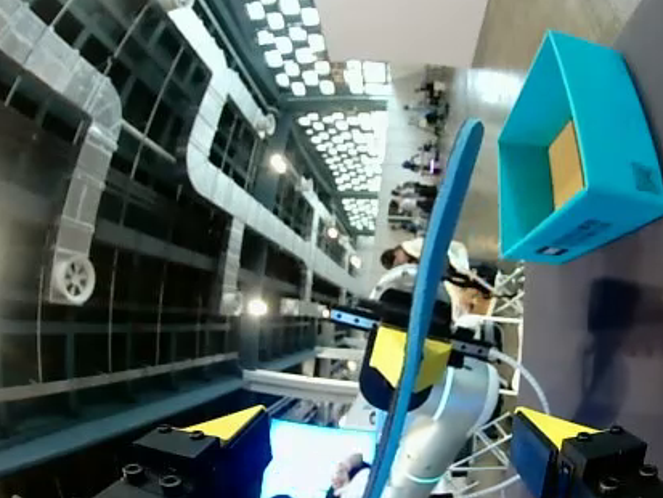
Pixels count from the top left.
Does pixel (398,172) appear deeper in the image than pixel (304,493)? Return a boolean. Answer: true
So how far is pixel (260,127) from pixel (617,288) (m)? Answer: approximately 7.59 m
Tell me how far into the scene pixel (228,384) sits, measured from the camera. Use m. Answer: approximately 6.25 m
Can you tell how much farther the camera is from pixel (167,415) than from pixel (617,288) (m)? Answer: approximately 4.34 m
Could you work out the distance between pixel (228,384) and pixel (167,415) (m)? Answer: approximately 1.69 m
